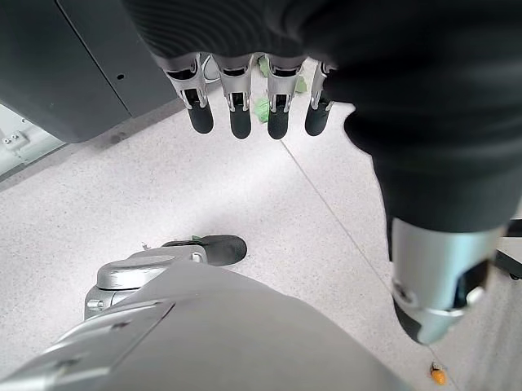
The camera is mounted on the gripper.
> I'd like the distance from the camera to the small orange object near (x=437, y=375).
60.9 centimeters.
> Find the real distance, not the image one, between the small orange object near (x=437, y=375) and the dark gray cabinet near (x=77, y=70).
92.1 centimeters.
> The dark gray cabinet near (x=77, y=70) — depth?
34.3 centimeters.
